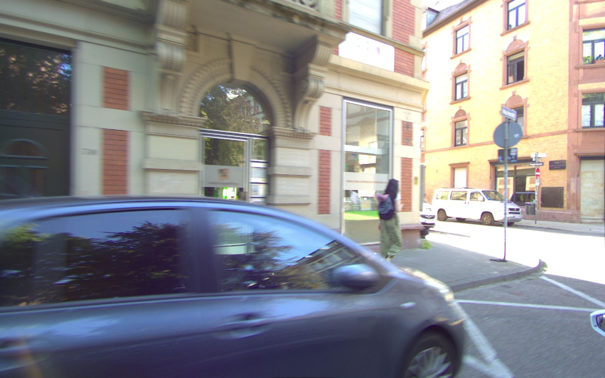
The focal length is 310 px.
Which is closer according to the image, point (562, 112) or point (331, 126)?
point (331, 126)

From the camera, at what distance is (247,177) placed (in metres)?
6.15

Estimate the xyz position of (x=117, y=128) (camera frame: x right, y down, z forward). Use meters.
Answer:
(-2.93, -0.94, 4.84)

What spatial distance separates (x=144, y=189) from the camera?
498cm

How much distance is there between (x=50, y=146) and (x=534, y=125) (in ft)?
71.5

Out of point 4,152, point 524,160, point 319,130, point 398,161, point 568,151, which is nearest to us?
point 4,152

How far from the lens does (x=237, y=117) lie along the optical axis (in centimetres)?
875

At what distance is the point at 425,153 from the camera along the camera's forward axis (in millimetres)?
25523

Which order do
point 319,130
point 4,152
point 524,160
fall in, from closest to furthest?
point 4,152 < point 319,130 < point 524,160

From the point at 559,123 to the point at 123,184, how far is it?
826 inches

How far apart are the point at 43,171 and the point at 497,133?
8.81 m

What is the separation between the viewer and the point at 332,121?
695 centimetres

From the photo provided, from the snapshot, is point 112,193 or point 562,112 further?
point 562,112

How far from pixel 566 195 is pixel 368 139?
493 inches

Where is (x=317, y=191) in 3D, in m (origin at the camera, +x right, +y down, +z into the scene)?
(0.27, 0.02, 6.72)

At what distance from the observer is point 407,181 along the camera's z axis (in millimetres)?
8207

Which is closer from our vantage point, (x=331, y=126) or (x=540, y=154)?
(x=331, y=126)

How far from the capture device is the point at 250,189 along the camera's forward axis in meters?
6.18

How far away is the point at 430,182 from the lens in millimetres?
24971

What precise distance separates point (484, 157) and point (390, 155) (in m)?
16.4

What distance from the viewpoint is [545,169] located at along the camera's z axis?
17.6 m

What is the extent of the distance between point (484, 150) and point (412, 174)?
15794 mm

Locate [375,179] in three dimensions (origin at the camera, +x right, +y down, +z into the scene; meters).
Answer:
(1.83, -0.29, 8.09)
